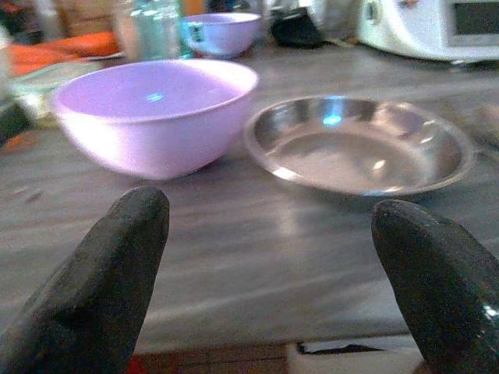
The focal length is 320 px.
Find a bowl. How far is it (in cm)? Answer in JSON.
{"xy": [357, 147], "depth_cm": 25.7}
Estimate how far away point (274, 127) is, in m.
0.265
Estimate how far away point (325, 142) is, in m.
0.263
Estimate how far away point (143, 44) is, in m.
0.449
